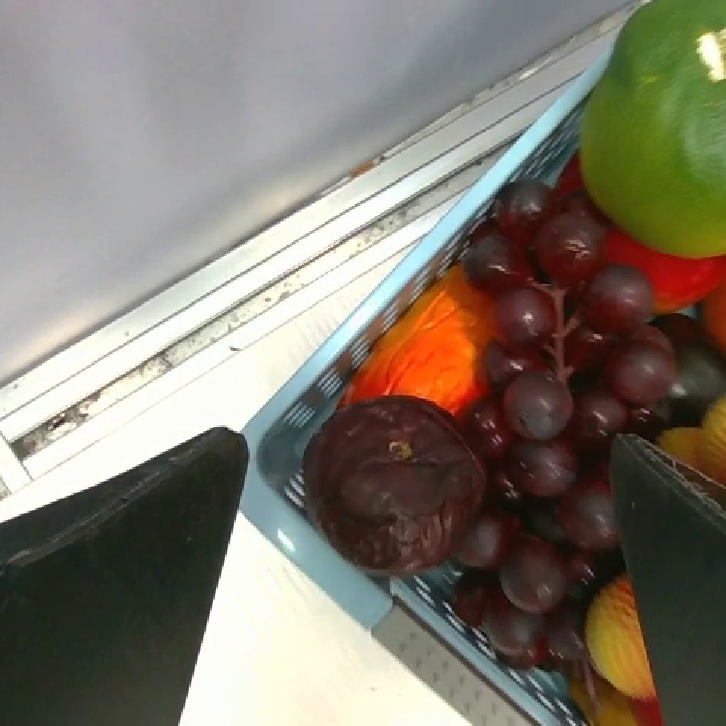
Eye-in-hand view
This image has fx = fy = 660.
(1) Seen in this image, does the gripper lie left or right of the metal rail at (x=188, y=363)?
Solution: right
(2) If the metal rail at (x=188, y=363) stays put, which way does the orange fruit at (x=427, y=345) go to reach it, right or left?
Solution: left
(3) Is the claw currently positioned right of the basket at (x=315, y=507)?
Solution: Yes
